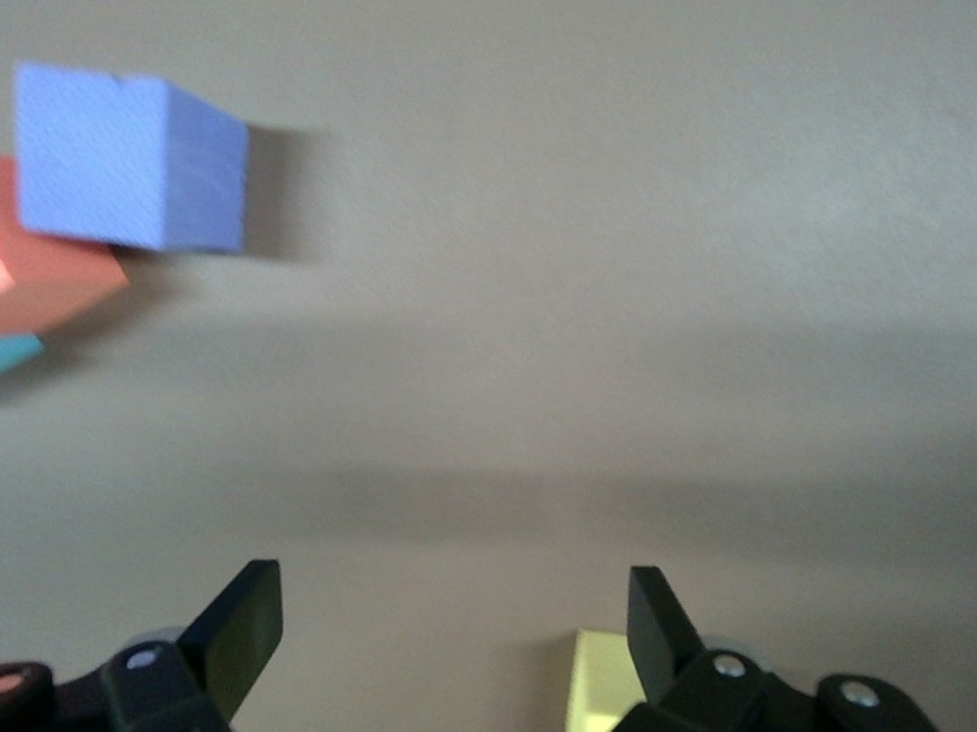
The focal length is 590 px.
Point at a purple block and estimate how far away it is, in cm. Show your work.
Pixel: (130, 160)
Edge pixels: (119, 245), (138, 77)
Apparent span = √((138 − 119)² + (245 − 77)²) = 169 px
Real span ≈ 6.1 cm
Distance from the camera = focal length × real span ÷ apparent span = 590 × 6.1 ÷ 169 = 21.3 cm
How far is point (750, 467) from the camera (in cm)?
26.8
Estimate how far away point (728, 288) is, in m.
0.256
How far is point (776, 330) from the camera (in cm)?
25.7
